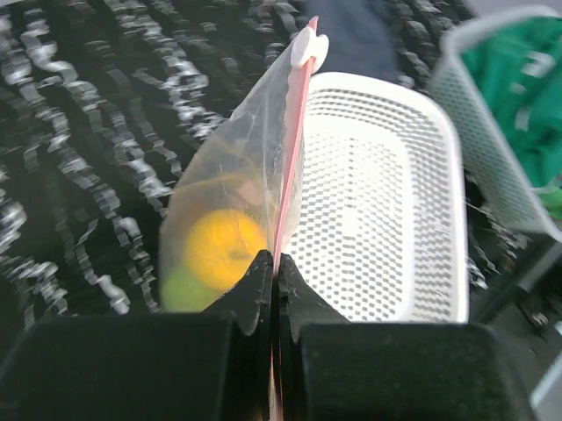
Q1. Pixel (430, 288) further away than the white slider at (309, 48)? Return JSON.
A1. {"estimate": true}

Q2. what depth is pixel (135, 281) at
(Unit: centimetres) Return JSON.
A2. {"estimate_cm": 40.7}

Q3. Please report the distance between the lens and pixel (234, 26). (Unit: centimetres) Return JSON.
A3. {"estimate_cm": 52.7}

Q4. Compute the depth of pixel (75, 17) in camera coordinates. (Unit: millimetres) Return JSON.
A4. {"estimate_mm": 465}

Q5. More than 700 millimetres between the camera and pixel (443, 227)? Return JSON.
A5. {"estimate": false}

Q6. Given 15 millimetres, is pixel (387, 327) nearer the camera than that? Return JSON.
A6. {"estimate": false}

